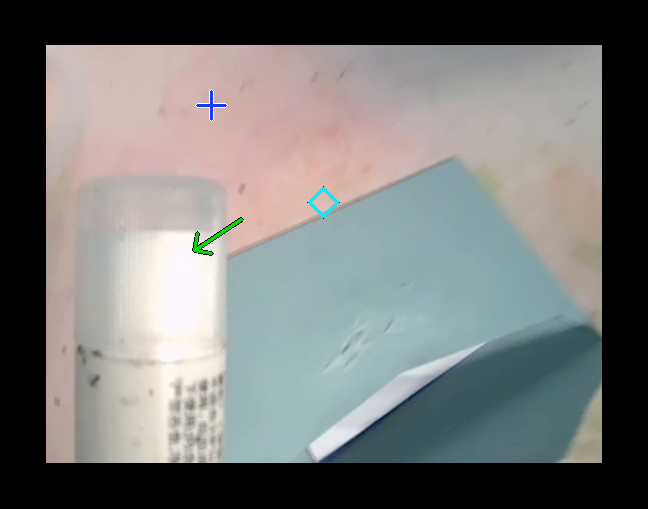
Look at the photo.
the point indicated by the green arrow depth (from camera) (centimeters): 7.4
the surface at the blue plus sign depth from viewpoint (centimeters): 29.6
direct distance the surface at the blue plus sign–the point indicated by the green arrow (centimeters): 24.1
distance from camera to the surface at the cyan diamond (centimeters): 29.6
